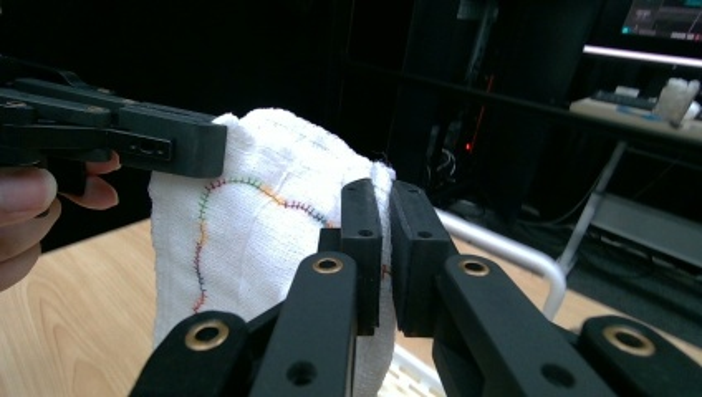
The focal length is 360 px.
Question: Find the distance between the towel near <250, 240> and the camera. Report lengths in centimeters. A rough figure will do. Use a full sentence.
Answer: The towel near <250, 240> lies at roughly 14 centimeters from the camera.

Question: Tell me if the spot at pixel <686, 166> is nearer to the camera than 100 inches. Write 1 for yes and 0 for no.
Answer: 1

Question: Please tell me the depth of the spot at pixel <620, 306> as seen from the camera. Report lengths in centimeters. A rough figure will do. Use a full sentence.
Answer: From the lens, the spot at pixel <620, 306> is about 143 centimeters away.

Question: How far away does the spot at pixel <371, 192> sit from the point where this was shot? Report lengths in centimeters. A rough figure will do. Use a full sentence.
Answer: Along the camera's viewing axis, the spot at pixel <371, 192> is 11 centimeters out.

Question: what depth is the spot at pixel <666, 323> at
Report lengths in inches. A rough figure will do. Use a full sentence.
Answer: The range from the camera to the spot at pixel <666, 323> is 54 inches.

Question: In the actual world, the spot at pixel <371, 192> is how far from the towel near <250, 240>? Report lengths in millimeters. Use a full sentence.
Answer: The direct distance between the spot at pixel <371, 192> and the towel near <250, 240> works out to 63 millimeters.

